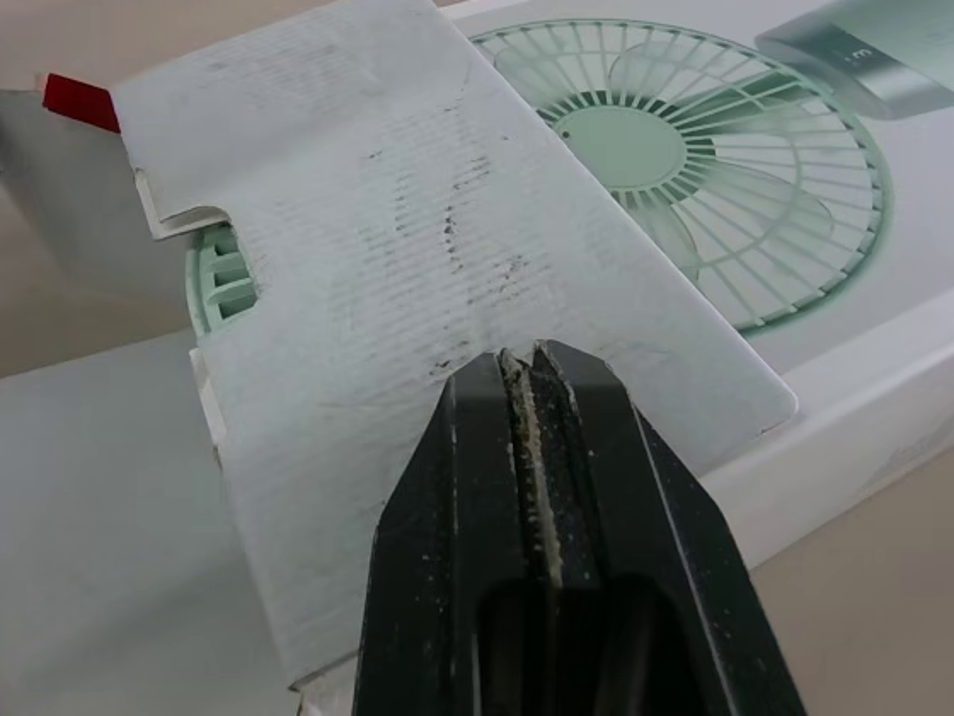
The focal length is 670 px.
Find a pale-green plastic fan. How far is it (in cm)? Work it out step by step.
Location: (218, 280)
Opposite edges: (185, 289), (245, 265)
Size in the image = sqrt((245 - 185)^2 + (289 - 265)^2) = 65 px
Physical size ≈ 1.2 cm
Depth = focal length * physical size / size in the image = 670 * 1.2 / 65 = 12.4 cm
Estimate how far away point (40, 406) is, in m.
0.193
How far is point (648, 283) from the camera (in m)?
0.114
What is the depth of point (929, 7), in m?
0.173
